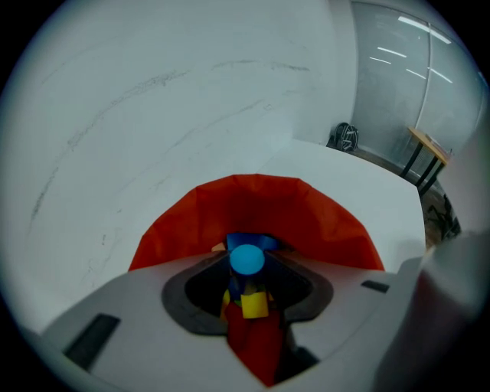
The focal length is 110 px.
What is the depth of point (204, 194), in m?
0.106
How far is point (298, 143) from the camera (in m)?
0.452
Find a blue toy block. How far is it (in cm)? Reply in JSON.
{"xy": [248, 259], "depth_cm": 7.6}
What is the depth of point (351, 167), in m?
0.310
